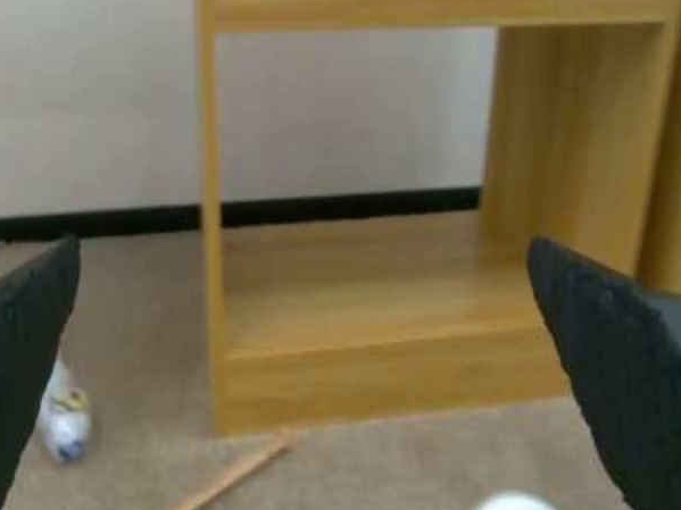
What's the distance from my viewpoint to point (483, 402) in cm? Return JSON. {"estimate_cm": 80.2}
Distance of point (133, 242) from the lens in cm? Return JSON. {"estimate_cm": 119.5}
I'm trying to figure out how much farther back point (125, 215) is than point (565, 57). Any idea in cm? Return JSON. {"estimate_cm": 34.6}
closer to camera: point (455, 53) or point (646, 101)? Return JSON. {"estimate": "point (646, 101)"}
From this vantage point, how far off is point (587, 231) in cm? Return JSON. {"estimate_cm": 86.0}
